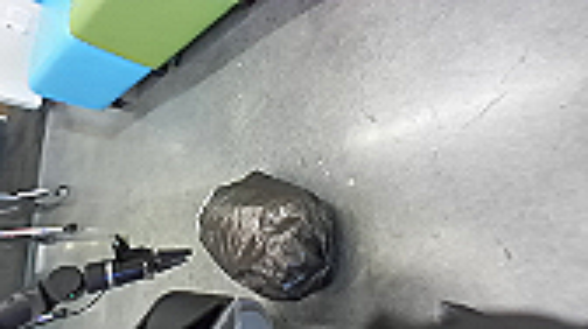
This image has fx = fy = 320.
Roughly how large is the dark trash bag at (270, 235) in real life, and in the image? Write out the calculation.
True span ≈ 35.1 cm
Endpoints: (206, 204), (332, 266)
Span in pixels = √((332 - 206)² + (266 - 204)²) = 140 px
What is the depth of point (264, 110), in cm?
107.1
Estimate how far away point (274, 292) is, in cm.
69.2
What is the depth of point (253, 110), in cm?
110.5
